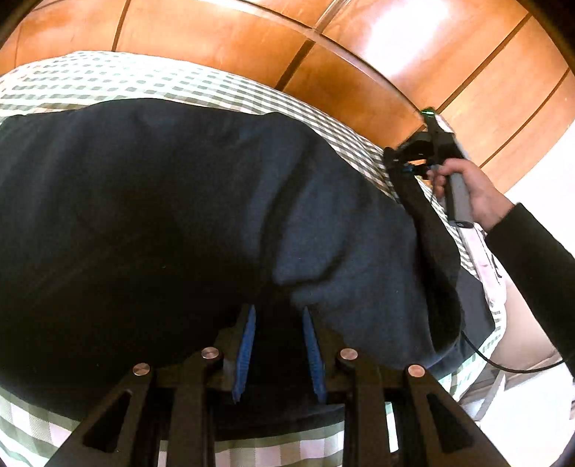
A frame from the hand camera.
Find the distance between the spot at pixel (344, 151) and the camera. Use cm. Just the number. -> 35.5
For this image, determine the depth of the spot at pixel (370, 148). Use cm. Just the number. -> 46.9
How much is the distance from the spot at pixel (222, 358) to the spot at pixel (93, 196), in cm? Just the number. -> 12.2
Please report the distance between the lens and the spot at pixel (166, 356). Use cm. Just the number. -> 8.4
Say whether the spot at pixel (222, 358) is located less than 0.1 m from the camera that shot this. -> Yes.
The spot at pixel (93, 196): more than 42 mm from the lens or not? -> Yes.
